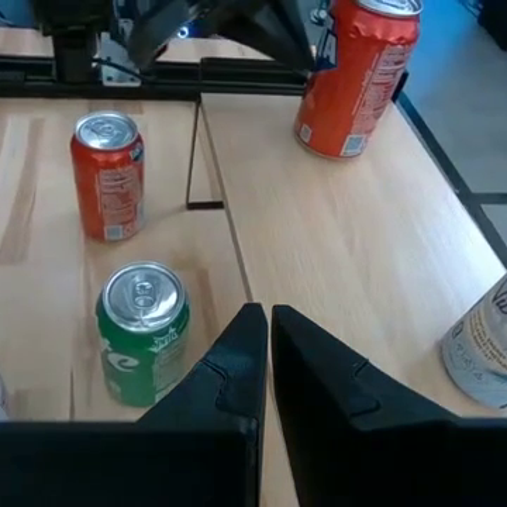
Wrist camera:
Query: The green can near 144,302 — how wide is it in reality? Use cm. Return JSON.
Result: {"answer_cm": 5.6}
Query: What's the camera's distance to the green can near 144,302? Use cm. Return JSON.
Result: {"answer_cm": 29.5}
